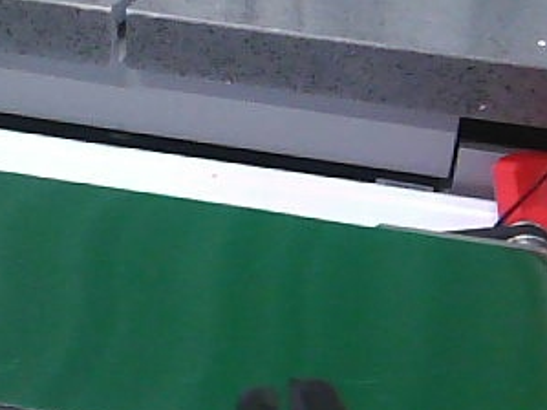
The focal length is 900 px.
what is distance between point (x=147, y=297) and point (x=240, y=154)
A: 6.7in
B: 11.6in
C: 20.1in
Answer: B
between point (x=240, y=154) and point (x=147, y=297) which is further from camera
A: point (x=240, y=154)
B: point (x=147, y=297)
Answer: A
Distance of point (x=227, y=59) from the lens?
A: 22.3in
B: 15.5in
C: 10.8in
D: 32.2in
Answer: A
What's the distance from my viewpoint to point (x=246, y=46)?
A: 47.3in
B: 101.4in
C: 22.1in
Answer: C
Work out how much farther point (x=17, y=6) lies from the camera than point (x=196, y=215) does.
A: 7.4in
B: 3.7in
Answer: A
